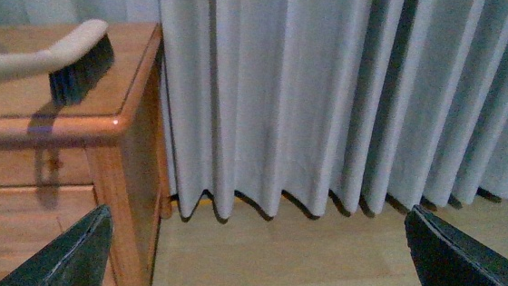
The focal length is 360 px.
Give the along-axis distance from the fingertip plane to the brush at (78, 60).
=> Around 34.6 centimetres to go.
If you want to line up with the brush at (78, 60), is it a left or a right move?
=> left
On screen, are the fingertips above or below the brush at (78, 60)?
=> The fingertips appear below the brush at (78, 60) in the image.
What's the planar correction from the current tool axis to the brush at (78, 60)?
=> Shift 18.8 centimetres left and 6.7 centimetres down.
